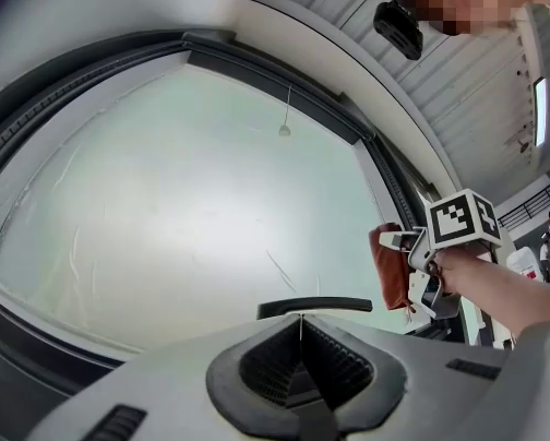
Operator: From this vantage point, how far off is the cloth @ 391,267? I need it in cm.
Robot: Approx. 24.3 centimetres
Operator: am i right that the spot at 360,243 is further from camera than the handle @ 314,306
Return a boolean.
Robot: True
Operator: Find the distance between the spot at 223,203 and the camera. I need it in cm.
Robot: Approx. 24.1 centimetres
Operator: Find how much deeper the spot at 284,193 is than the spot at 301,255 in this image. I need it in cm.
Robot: Approx. 5.7 centimetres
